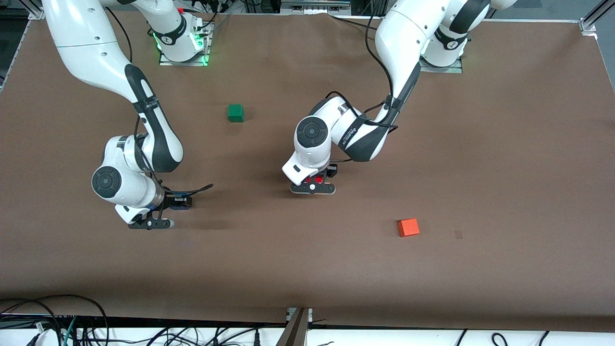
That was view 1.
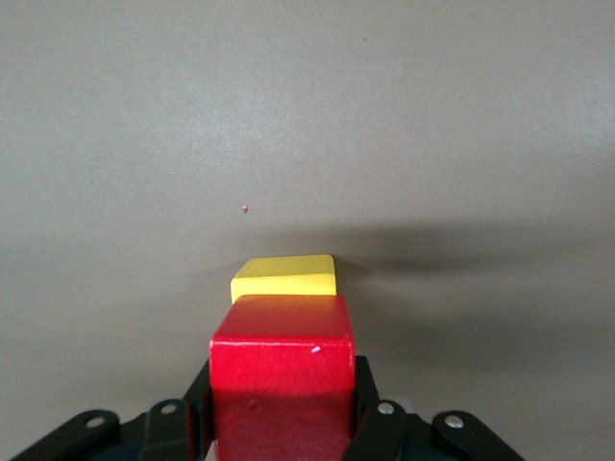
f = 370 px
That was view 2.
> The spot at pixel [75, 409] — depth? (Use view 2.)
23.8 centimeters.
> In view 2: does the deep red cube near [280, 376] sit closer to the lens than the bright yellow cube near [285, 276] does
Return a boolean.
True
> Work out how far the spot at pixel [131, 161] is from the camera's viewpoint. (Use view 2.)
21.3 centimeters.
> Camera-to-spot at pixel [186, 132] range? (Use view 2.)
21.0 centimeters.
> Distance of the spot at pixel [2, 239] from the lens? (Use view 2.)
22.2 centimeters.
